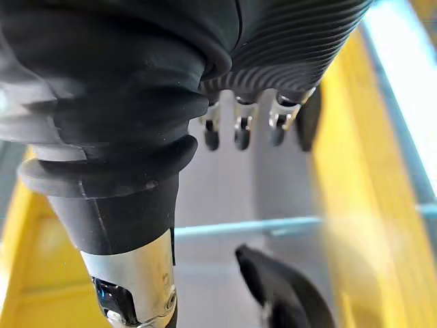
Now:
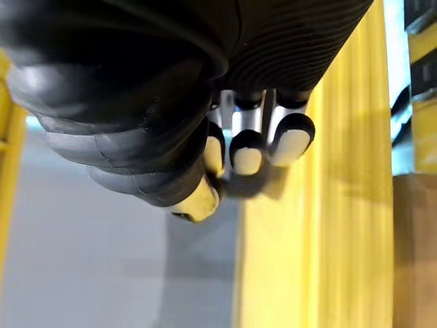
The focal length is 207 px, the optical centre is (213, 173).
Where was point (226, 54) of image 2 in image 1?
on the gripper
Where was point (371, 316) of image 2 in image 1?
out of view
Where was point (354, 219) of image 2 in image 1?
out of view
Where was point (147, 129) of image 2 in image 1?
on the gripper
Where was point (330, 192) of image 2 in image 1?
out of view
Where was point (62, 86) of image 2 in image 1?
on the gripper
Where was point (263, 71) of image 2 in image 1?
on the gripper
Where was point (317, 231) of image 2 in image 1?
out of view
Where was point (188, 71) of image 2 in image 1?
on the gripper
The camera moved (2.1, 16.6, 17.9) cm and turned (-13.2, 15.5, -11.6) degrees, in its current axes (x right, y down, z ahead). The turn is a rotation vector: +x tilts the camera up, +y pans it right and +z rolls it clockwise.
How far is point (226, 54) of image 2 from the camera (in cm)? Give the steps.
In image 1: it moves with the camera, so can't triangulate
Estimated depth: about 6.5 cm
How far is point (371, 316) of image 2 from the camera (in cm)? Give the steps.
In image 1: out of view, so can't triangulate
Estimated depth: about 16.0 cm
